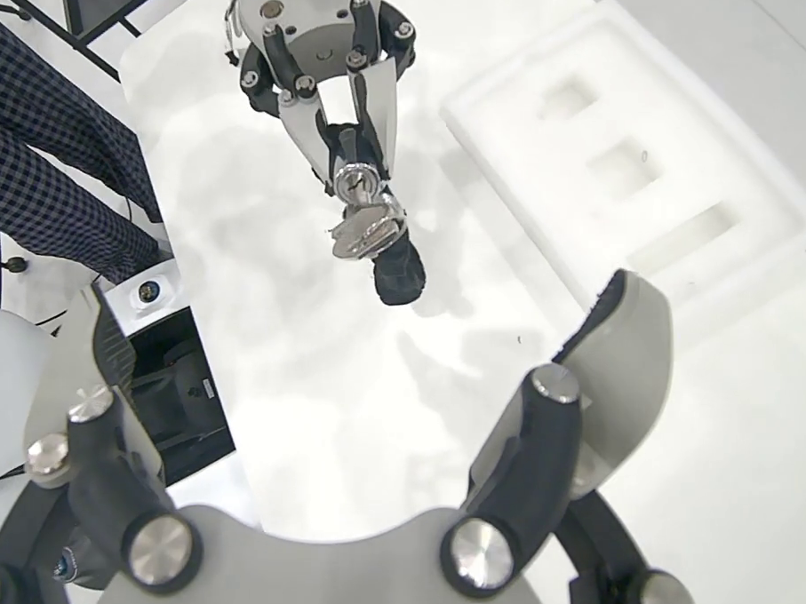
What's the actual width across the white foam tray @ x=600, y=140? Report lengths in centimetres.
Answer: around 30.6 centimetres
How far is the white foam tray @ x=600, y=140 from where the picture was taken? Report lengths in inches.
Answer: around 16.1 inches
